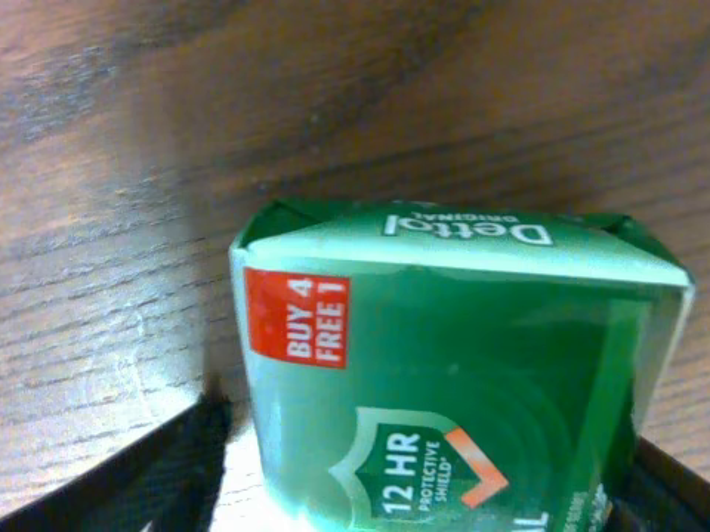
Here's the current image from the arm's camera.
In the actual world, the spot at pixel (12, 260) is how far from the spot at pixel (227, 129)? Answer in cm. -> Measured point to point, the spot at pixel (12, 260) and the spot at pixel (227, 129) are 4.5 cm apart.
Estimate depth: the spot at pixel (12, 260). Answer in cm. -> The depth at the spot at pixel (12, 260) is 8.6 cm.
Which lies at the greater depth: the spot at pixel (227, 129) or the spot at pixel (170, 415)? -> Of the spot at pixel (227, 129) and the spot at pixel (170, 415), the one farther from the camera is the spot at pixel (170, 415).
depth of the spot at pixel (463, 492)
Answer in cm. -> From where the picture was taken, the spot at pixel (463, 492) is about 6.2 cm away.
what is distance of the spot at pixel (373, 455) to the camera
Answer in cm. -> The depth at the spot at pixel (373, 455) is 6.1 cm.
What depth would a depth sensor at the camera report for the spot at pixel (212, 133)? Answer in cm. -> The spot at pixel (212, 133) is at a depth of 7.4 cm.
